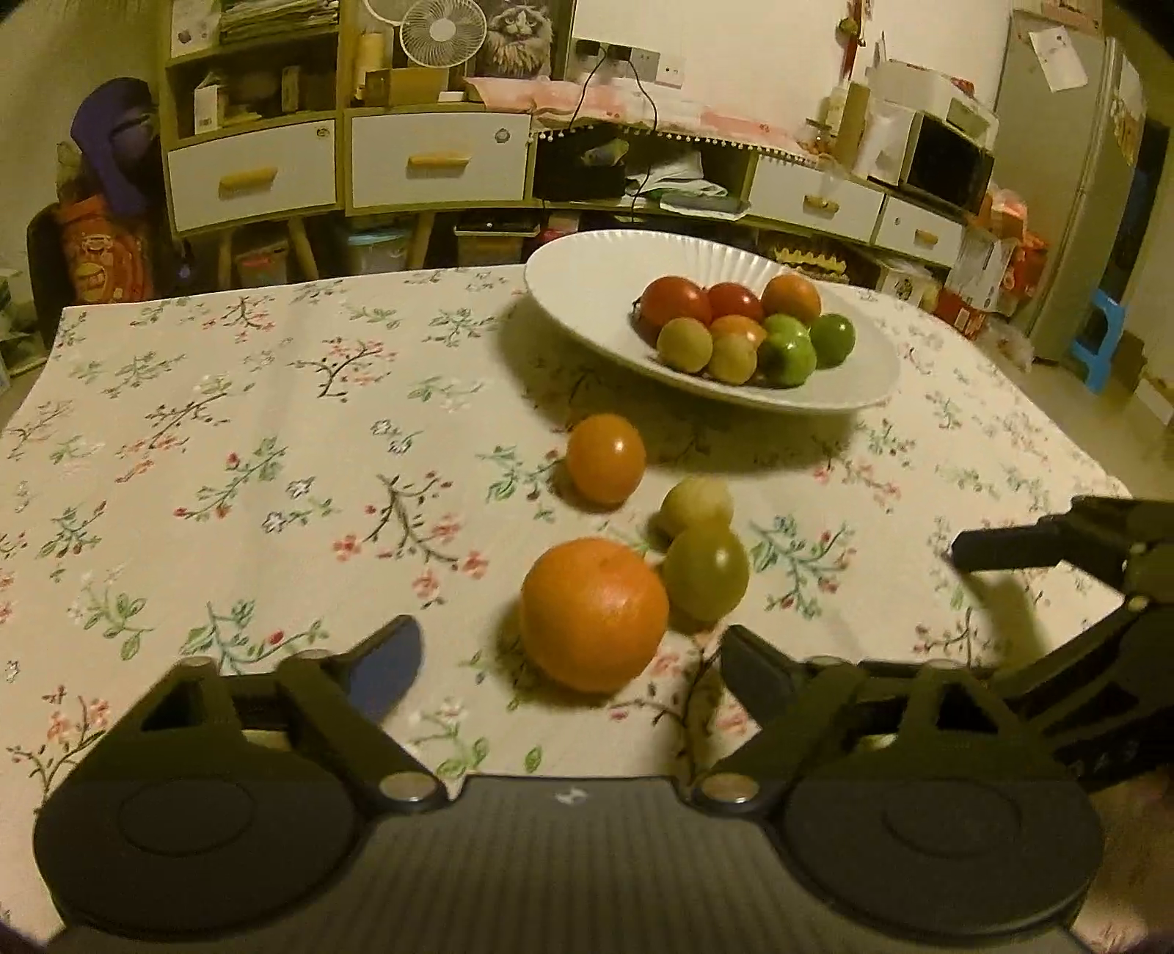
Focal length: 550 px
Query: Find the true width of the large orange mandarin at (593, 601). No need to be exact. Reply in plain English.
Result: Edge to edge, the large orange mandarin at (593, 601) spans 4 cm.
Query: Give an estimate of the distance between the white ribbed plate at (588, 279) and the orange-red tomato at (670, 296). No need to be exact. Reply in plain English.
Result: distance from the white ribbed plate at (588, 279) to the orange-red tomato at (670, 296) is roughly 5 cm
Query: Which is at a greater distance from the camera, the large orange mandarin at (593, 601) or the white ribbed plate? Reply in plain English.
Result: Between the large orange mandarin at (593, 601) and the white ribbed plate, the one lying at greater depth is the white ribbed plate.
Query: Depth estimate for the orange-red tomato at (670, 296), please. No need to be exact. Reply in plain English.
Result: The photo places the orange-red tomato at (670, 296) at a depth of 27 cm.
